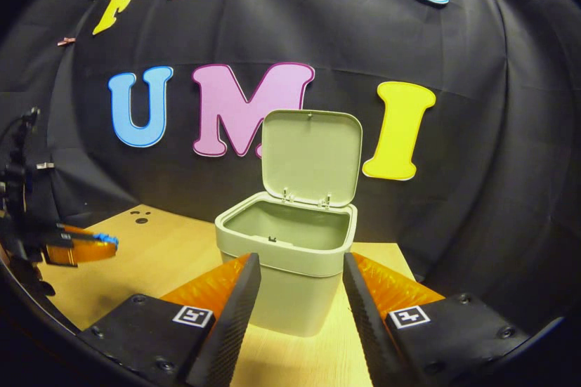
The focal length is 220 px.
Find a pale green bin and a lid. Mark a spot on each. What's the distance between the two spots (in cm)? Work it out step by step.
Pale green bin: at (291, 222), depth ≈ 48.9 cm
Lid: at (310, 137), depth ≈ 42.7 cm
Offset in the image plane ≈ 21.4 cm
Depth offset = 48.9 - 42.7 = 6.2 cm
Straight-line distance = √(offset in the image plane² + depth offset²) = √(21.4² + 6.2²) = 22.3 cm
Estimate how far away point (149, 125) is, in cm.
61.3
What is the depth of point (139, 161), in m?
0.68
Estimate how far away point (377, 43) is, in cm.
49.6
